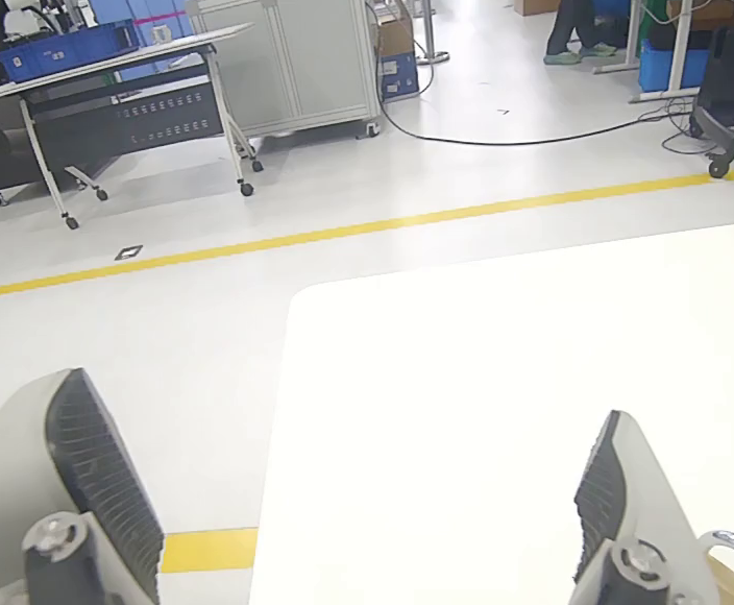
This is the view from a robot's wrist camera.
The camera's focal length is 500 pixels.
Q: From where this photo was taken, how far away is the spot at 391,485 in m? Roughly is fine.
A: 0.33
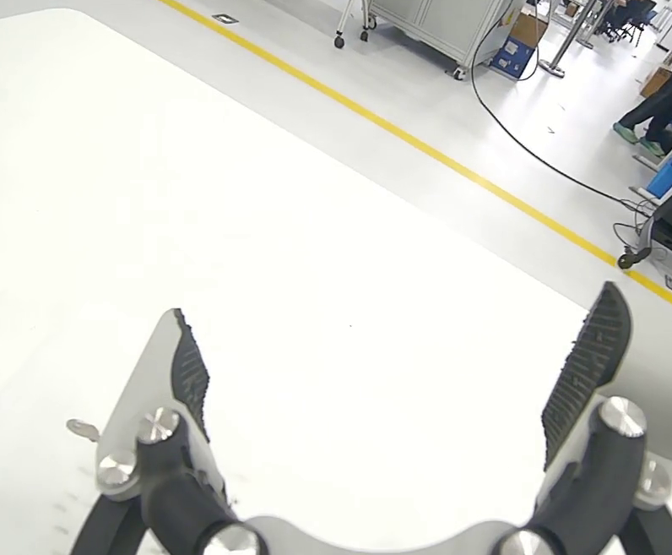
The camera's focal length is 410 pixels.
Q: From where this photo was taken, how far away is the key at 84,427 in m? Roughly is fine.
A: 0.25
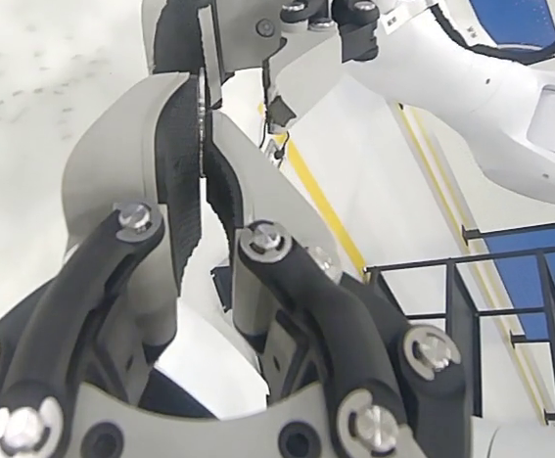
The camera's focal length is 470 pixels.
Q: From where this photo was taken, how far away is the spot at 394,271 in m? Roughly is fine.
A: 2.81
